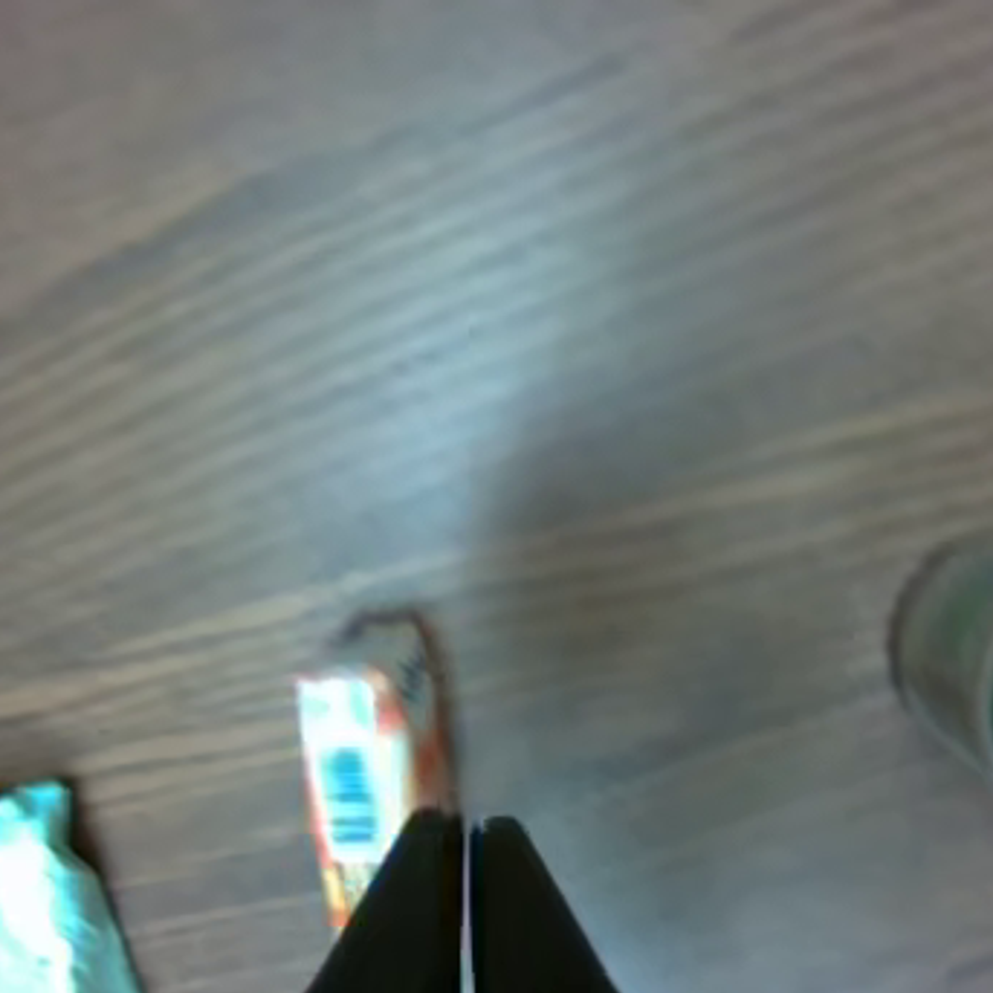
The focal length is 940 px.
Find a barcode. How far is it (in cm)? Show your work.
Location: (345, 765)
Endpoints: (342, 751), (356, 846)
Apparent size = √((356 - 342)² + (846 - 751)²) = 96 px
Actual size ≈ 2.4 cm
Distance = focal length · actual size / apparent size = 940 · 2.4 / 96 = 23.5 cm
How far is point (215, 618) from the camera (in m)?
0.281
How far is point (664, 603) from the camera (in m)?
0.273
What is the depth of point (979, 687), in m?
0.216
